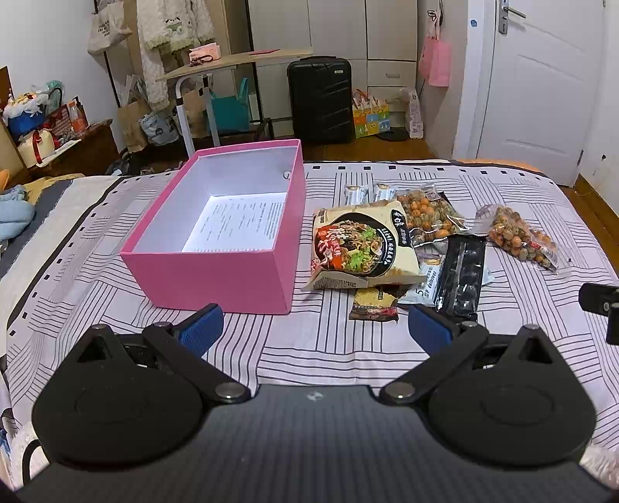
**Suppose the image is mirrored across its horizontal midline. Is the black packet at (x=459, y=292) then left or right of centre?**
Right

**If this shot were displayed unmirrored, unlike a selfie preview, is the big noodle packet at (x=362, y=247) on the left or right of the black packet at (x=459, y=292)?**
Left

